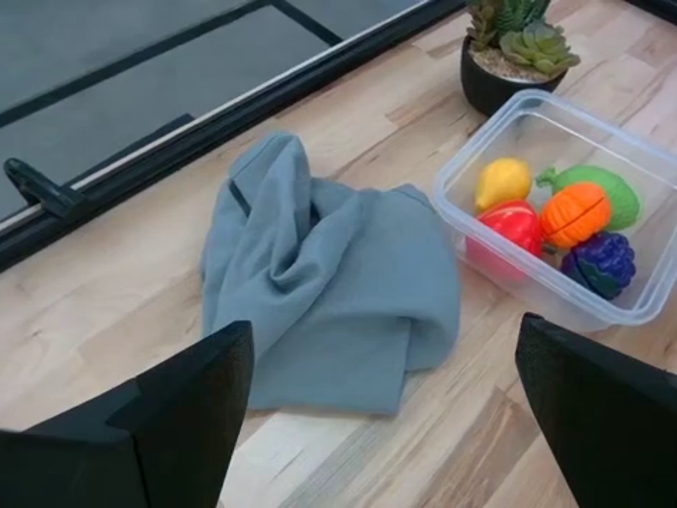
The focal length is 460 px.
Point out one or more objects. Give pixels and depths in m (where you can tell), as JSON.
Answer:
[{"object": "grey cloth", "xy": [323, 275], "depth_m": 0.283}, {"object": "clear tupperware", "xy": [655, 184]}]

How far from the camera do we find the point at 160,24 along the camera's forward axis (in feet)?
6.297

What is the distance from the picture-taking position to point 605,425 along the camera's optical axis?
0.074 meters

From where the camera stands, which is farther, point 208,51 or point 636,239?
point 208,51

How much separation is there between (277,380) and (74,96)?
69.90 inches

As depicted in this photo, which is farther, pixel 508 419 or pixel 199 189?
pixel 199 189

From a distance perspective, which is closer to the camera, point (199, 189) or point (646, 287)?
point (646, 287)

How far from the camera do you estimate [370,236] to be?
0.340m

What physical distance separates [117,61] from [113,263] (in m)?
1.748

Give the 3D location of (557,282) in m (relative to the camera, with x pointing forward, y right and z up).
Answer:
(0.292, 0.141, -0.019)

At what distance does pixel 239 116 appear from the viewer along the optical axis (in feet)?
1.438

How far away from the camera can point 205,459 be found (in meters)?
0.079

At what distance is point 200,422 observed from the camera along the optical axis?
0.077 meters

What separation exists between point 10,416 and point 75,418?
30.8 cm

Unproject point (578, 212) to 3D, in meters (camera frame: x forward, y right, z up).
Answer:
(0.335, 0.177, 0.031)

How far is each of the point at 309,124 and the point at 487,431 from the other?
0.317m

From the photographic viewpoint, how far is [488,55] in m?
0.430

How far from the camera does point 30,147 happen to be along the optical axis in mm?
1519
